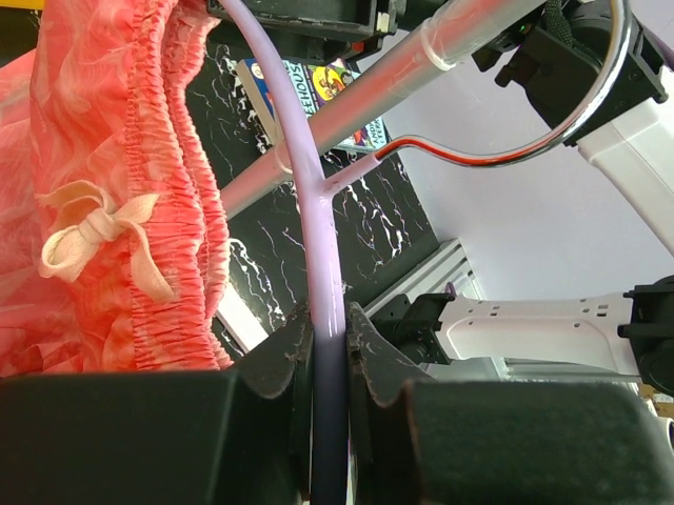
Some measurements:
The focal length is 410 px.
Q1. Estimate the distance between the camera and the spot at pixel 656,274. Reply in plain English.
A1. Measured from the camera, the spot at pixel 656,274 is 0.625 m away.

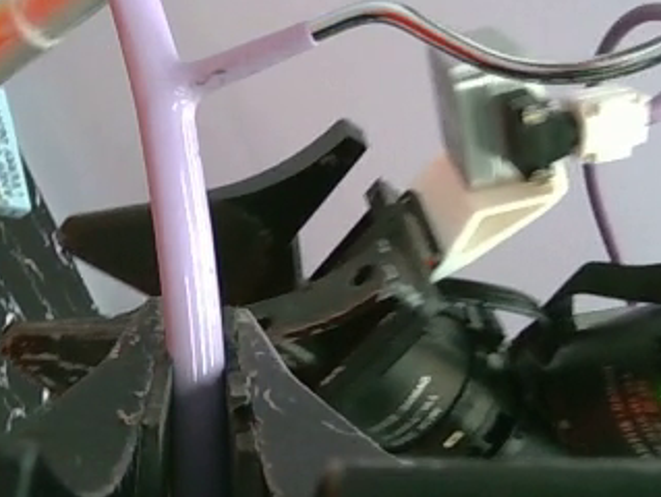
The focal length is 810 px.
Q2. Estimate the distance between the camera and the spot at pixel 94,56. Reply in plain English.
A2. Measured from the camera, the spot at pixel 94,56 is 0.805 m away.

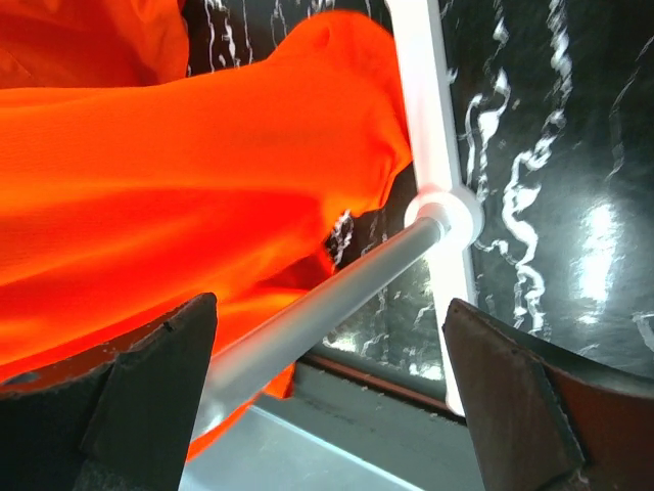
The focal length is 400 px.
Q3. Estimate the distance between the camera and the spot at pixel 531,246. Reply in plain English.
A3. Measured from the camera, the spot at pixel 531,246 is 0.311 m away.

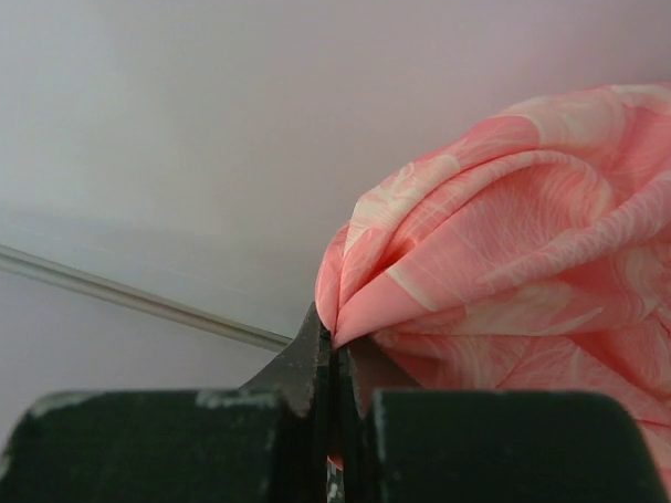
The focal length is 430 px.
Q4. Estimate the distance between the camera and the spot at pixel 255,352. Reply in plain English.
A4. Measured from the camera, the spot at pixel 255,352 is 0.847 m away.

